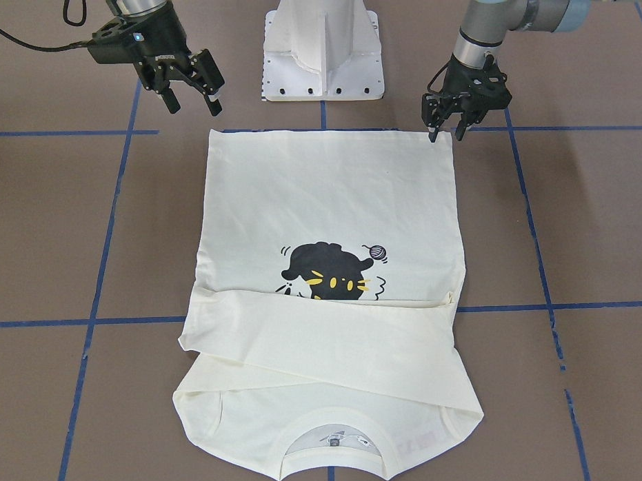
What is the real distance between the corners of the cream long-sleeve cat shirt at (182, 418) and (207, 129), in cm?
55.9
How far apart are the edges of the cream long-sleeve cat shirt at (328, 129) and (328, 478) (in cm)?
65.5
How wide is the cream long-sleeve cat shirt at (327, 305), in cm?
45.7
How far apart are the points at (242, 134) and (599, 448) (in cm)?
86.6
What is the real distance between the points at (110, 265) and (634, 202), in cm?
101.6
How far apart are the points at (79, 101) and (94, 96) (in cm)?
3.3
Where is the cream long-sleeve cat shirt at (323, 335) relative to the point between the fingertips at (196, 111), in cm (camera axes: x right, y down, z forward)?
21.4, 37.9, 0.9
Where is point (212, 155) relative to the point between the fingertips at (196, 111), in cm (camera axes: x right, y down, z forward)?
-1.8, 4.4, 14.5
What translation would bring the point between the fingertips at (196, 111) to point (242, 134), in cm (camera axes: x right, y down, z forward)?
3.2, -0.6, 18.2
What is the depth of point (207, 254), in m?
0.861
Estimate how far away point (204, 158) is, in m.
0.958
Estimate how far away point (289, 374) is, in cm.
78.4
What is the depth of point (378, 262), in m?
0.876
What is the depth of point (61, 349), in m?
0.788
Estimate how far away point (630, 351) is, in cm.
83.0
